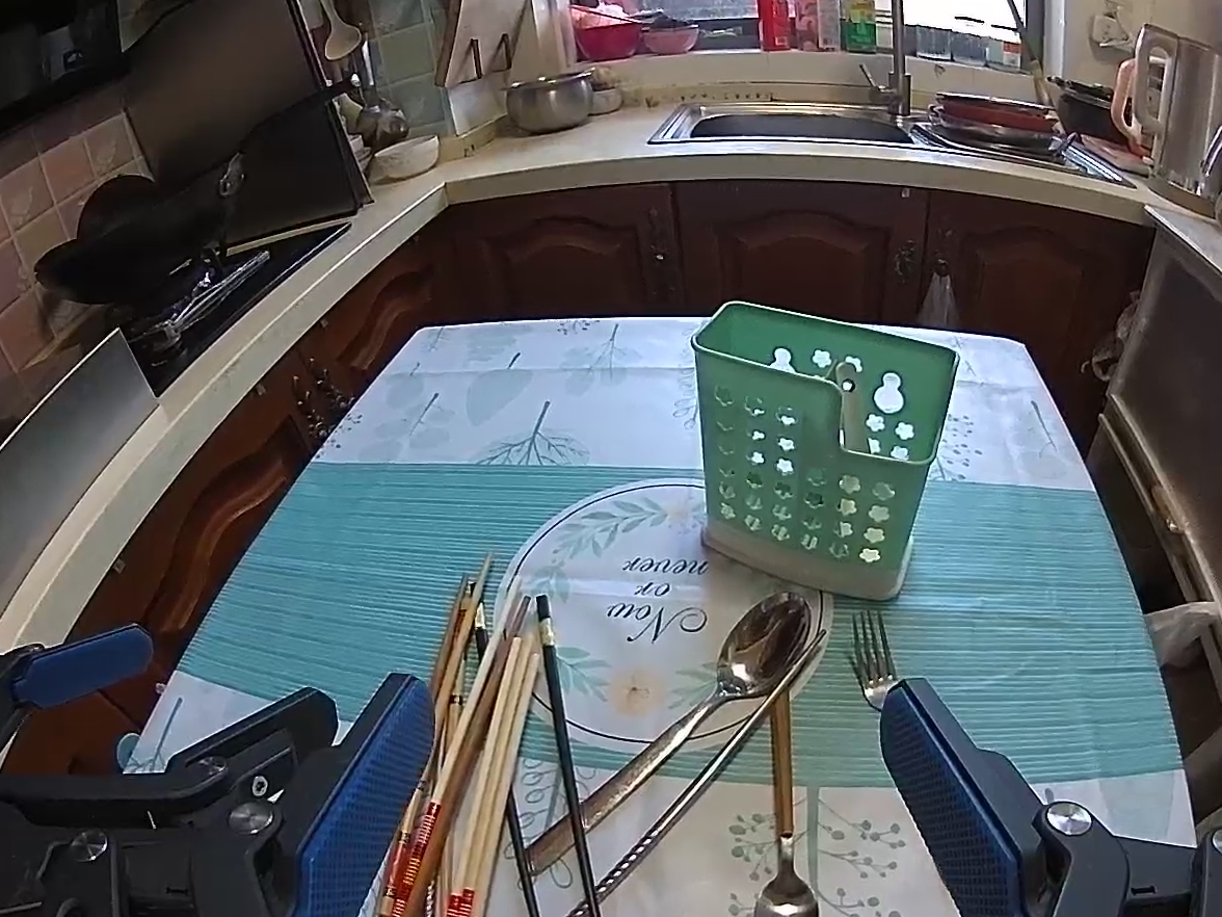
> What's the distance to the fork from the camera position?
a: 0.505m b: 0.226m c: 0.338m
c
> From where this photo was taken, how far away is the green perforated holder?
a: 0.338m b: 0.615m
a
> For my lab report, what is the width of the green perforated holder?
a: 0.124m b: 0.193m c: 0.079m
a
